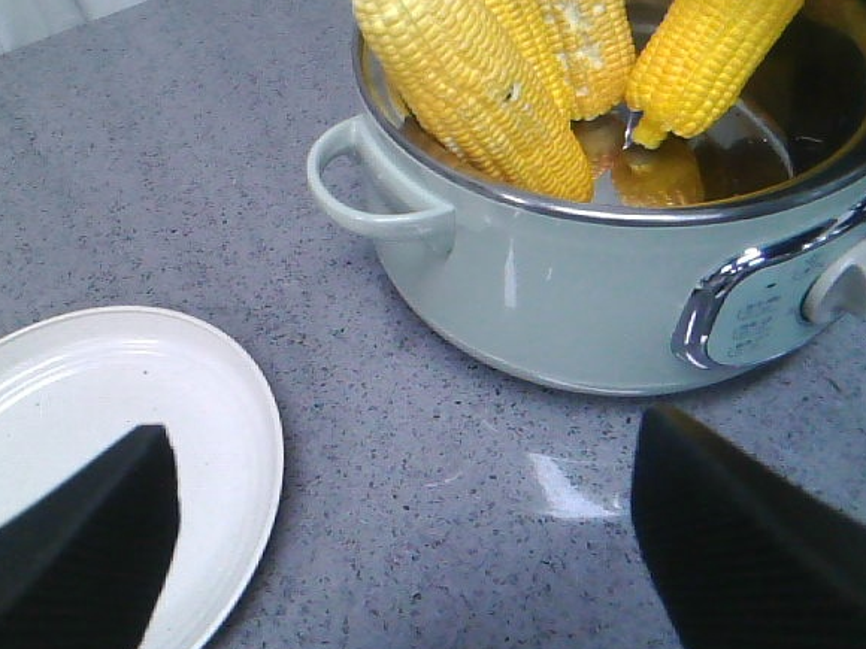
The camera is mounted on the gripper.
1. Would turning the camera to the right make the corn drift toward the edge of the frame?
No
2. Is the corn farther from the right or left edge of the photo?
Left
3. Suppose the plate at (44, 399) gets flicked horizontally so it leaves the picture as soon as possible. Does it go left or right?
Left
